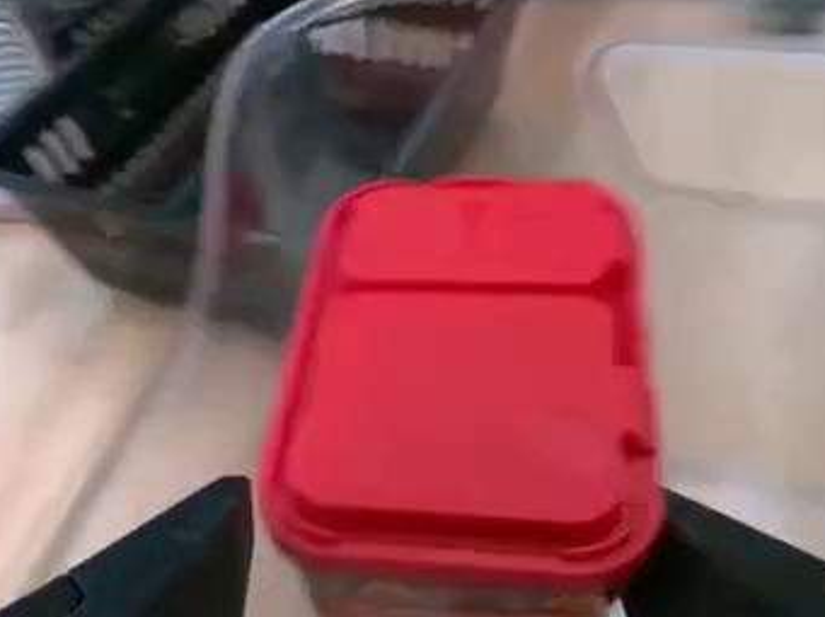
The gripper-frame move from the fingertips to the red-lidded jar is 0.0 cm right, 1.5 cm up and 2.4 cm back.
